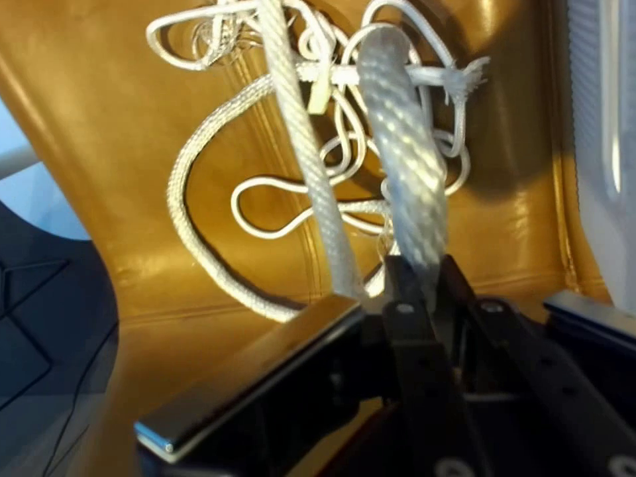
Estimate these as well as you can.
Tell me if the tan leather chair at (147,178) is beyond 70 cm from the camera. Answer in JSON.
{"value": false}
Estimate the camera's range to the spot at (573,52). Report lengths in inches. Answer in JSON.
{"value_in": 11.0}
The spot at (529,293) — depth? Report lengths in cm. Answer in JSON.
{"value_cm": 35.9}
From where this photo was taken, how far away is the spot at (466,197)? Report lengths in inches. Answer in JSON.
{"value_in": 14.4}
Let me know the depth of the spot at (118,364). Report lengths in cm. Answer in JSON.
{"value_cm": 47.0}
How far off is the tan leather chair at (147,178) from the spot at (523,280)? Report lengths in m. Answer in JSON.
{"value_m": 0.331}
